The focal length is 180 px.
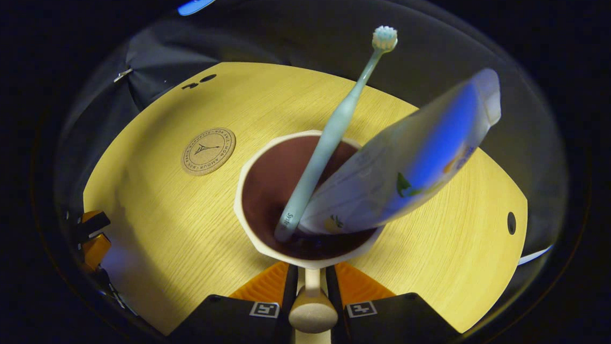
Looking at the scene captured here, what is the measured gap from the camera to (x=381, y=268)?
0.407 ft

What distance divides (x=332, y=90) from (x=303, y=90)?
0.175 feet

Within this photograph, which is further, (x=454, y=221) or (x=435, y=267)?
(x=454, y=221)

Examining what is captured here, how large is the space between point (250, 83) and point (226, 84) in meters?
0.07

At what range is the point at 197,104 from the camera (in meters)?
0.30

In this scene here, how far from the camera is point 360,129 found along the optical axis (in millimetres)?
221

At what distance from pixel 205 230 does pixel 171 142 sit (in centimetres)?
20.7

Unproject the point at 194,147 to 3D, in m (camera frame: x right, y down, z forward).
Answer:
(-0.170, -0.046, 0.222)

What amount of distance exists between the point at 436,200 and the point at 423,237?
55mm

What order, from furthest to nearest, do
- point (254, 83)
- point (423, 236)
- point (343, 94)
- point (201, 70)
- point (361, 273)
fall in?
point (201, 70)
point (254, 83)
point (343, 94)
point (423, 236)
point (361, 273)

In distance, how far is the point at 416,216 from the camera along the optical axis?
0.15m

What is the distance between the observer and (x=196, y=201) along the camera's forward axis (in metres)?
0.17

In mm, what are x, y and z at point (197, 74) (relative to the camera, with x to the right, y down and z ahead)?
(-401, -419, 445)

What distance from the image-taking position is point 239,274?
127 millimetres

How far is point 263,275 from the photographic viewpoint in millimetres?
97

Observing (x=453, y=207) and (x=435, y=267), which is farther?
(x=453, y=207)

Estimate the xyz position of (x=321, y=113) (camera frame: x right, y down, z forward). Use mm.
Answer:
(23, -99, 244)

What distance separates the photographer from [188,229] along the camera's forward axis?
0.499 ft

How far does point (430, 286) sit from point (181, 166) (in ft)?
1.16

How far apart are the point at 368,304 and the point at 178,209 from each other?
8.64 inches

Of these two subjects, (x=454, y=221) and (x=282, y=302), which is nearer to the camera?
(x=282, y=302)

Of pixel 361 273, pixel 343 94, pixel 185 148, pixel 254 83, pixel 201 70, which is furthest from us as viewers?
pixel 201 70

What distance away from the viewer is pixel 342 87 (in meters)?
0.29
